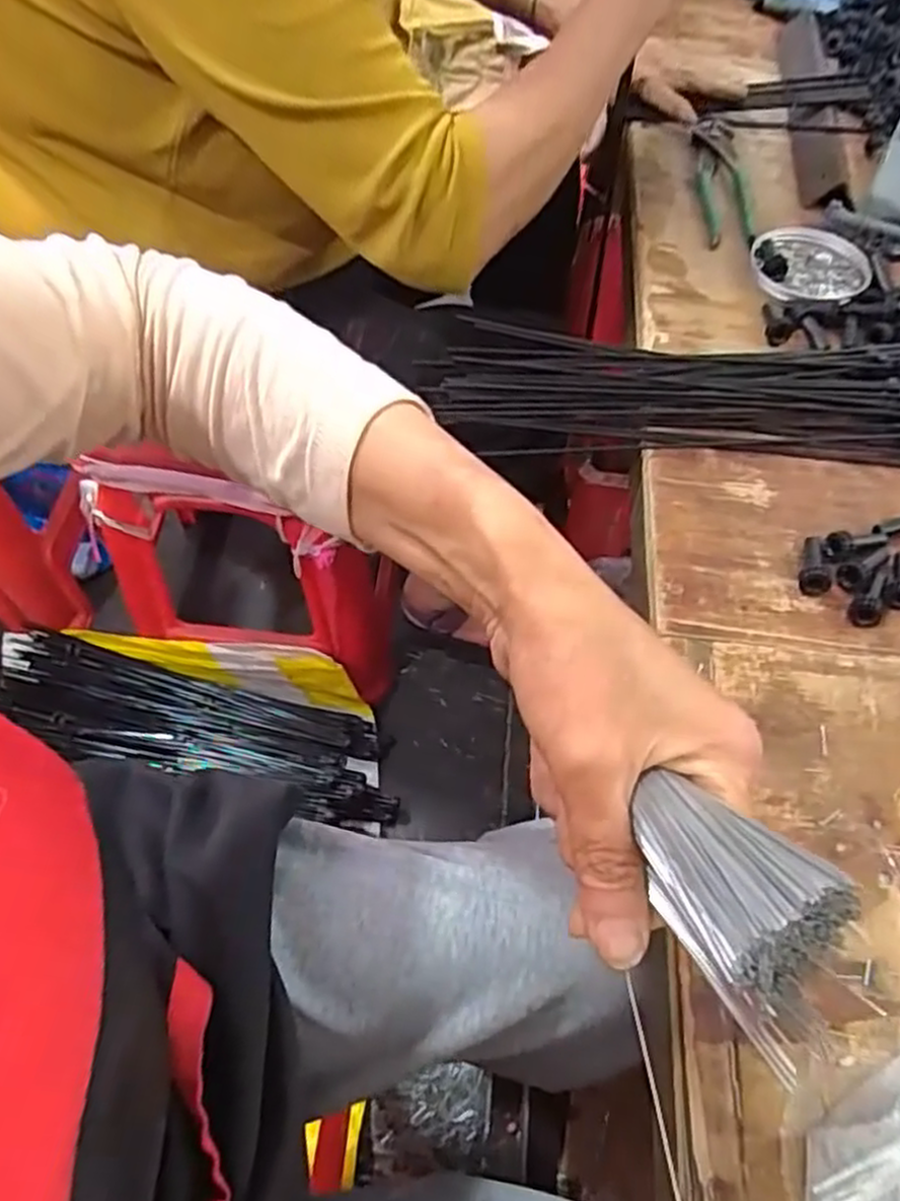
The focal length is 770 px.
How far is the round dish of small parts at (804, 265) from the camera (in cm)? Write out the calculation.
Edges: (751, 265), (871, 265)
Physical size parallel to the image plane ≈ 9.4 cm
Size in pixels = 871 - 751 = 120 px
Depth = focal length · physical size / size in pixels = 770 · 9.4 / 120 = 60.3 cm
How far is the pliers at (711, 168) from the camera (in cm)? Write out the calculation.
Edges: (722, 122), (750, 249)
Physical size parallel to the image plane ≈ 11.0 cm
Size in pixels = √((750 - 722)² + (249 - 122)²) = 130 px
Depth = focal length · physical size / size in pixels = 770 · 11.0 / 130 = 65.2 cm
